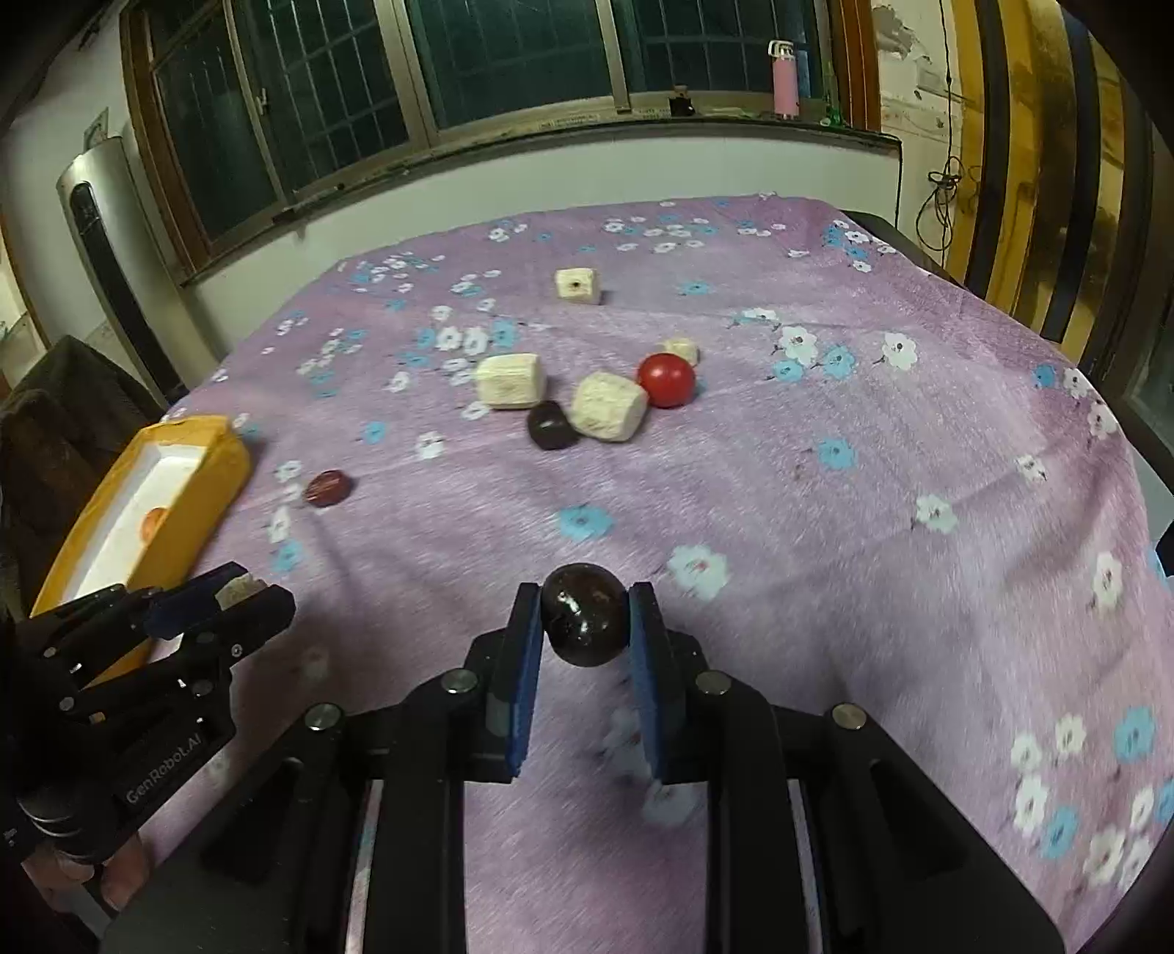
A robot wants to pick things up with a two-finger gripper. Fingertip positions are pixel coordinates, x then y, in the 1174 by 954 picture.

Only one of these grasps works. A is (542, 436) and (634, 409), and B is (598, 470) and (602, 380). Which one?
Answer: B

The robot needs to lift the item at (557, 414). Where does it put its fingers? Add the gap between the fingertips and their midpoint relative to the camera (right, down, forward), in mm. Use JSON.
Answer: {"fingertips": [[555, 454], [568, 405]], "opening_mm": 35, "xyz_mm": [-10, -27, 219]}

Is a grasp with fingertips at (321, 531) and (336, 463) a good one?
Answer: Yes

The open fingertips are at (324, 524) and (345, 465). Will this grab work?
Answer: Yes

